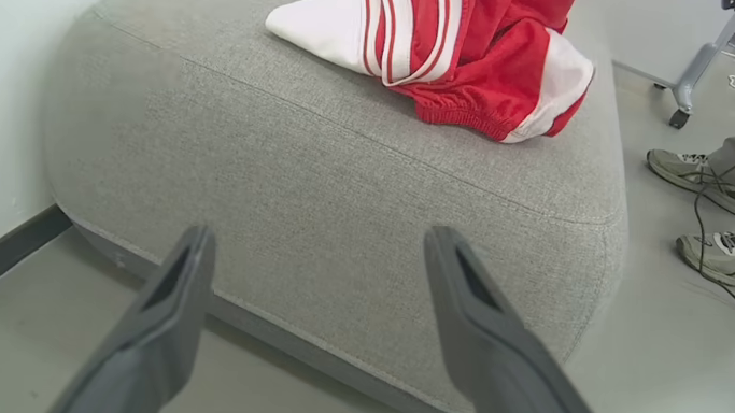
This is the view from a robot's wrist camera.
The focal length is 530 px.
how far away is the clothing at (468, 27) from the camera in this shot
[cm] 41.3 centimeters
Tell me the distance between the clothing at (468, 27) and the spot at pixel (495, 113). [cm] 6.9 centimeters
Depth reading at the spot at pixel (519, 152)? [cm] 43.9 centimeters
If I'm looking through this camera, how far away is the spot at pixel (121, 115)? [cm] 43.8 centimeters
